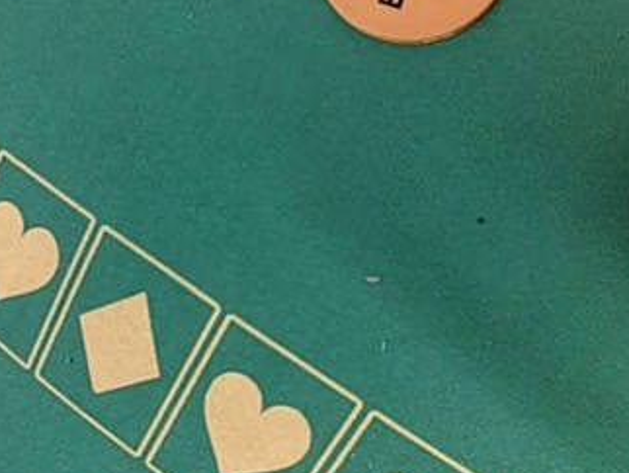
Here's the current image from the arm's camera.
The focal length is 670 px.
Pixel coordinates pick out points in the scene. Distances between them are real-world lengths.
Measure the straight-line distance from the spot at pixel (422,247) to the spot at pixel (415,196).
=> 1.3 centimeters
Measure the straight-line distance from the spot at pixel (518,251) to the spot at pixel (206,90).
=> 9.0 centimeters
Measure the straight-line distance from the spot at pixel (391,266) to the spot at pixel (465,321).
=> 2.3 centimeters
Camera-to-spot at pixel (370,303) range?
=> 16.6 centimeters
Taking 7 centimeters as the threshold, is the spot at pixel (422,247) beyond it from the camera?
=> yep
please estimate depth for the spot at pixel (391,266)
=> 16.4 centimeters
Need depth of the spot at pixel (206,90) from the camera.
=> 17.3 centimeters
